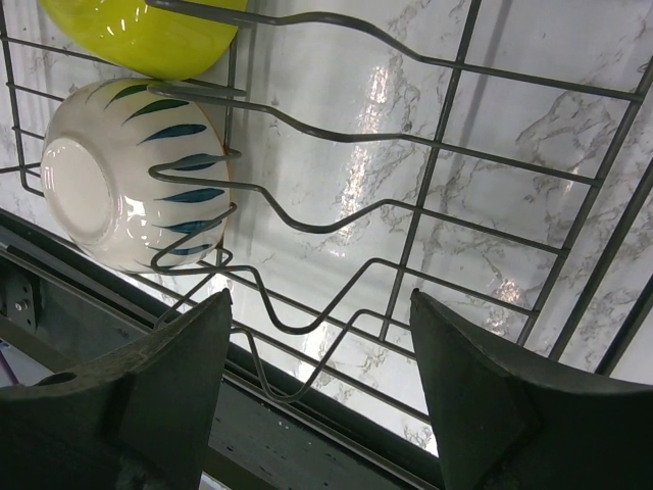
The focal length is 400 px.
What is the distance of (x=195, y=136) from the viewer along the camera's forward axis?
0.665 ft

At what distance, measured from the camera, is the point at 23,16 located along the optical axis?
0.940ft

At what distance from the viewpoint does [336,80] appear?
0.659ft

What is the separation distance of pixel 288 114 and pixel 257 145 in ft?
0.090

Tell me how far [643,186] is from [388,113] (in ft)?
0.365

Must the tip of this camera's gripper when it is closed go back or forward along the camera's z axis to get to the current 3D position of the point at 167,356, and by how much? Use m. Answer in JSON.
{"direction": "back", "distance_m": 0.059}

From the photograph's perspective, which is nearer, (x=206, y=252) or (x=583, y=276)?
(x=583, y=276)

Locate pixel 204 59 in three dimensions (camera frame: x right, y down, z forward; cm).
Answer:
(-5.8, -9.1, 19.3)

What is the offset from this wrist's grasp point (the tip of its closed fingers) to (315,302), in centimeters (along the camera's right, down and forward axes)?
(-0.4, 1.5, 10.1)

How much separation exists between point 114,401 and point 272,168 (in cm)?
18.1

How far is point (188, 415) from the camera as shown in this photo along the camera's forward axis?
0.335 ft

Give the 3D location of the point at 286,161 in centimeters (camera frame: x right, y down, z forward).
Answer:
(-2.2, -4.8, 22.8)

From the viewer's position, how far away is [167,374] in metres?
0.090

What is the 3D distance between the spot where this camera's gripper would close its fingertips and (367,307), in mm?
91

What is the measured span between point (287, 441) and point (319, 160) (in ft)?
0.694

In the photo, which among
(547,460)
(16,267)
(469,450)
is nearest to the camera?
(547,460)

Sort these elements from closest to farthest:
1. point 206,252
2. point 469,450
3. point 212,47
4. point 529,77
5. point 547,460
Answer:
point 547,460 < point 469,450 < point 529,77 < point 212,47 < point 206,252

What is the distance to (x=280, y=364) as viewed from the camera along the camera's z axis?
0.281 metres

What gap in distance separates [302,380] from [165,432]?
0.643 ft

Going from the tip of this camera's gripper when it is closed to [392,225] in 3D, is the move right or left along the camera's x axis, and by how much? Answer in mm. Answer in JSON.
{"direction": "right", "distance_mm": 38}

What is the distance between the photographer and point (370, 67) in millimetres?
191

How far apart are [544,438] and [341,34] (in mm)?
189

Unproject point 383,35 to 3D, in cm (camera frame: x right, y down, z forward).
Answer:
(2.7, -9.8, 18.4)

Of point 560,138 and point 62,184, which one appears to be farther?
point 62,184

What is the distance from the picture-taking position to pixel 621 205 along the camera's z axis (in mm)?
164

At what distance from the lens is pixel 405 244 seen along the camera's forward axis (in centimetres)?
21.1

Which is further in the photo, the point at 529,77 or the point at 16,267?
the point at 16,267
